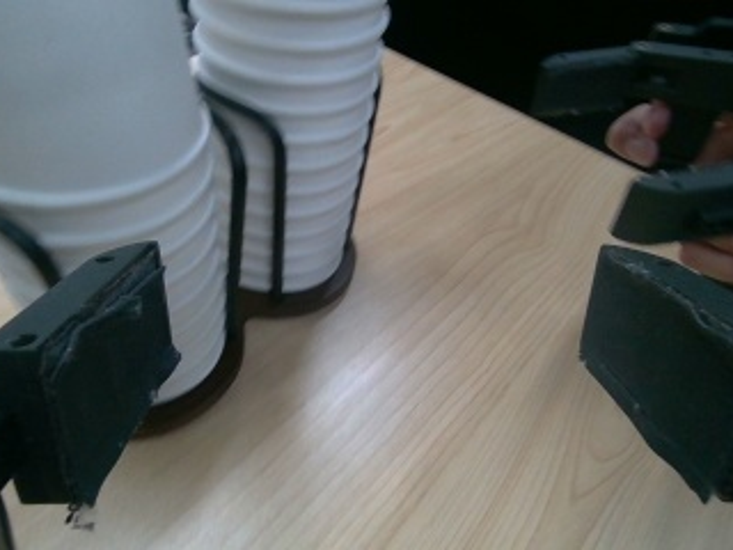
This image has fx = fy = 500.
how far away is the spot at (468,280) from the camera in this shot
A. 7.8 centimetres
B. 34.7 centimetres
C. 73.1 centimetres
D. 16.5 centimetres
B
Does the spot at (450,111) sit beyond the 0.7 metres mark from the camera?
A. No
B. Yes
A
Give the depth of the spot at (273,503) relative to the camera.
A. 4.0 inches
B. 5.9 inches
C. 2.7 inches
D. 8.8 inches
D
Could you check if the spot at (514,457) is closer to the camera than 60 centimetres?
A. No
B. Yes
B
